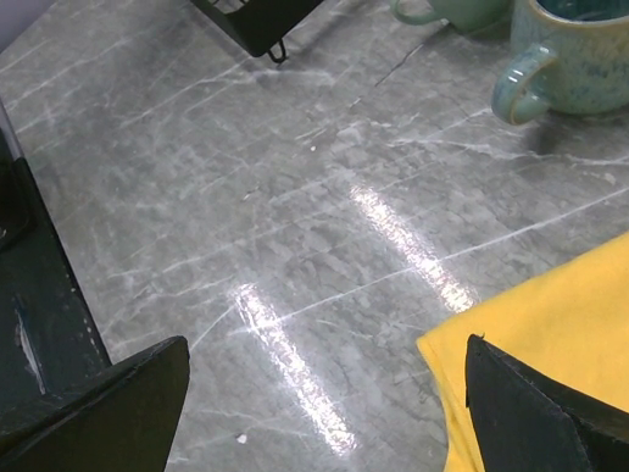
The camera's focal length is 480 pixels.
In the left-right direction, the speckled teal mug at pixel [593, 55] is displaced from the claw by 15 cm to the right.
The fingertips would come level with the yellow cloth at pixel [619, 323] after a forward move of 8 cm.
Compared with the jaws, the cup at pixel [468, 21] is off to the right.
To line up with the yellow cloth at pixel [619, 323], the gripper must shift right.
